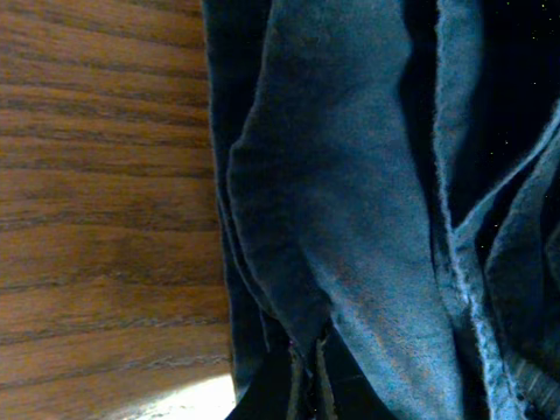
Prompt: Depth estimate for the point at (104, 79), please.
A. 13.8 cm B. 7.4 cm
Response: B

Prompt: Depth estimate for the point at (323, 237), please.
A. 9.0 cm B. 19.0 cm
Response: A

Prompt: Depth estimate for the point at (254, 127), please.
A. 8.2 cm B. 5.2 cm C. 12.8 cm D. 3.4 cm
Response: A

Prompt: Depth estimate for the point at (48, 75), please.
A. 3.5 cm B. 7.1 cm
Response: B

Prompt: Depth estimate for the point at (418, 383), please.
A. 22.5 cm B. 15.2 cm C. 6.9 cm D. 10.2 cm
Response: D

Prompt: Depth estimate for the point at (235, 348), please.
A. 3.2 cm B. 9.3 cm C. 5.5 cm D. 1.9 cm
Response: B

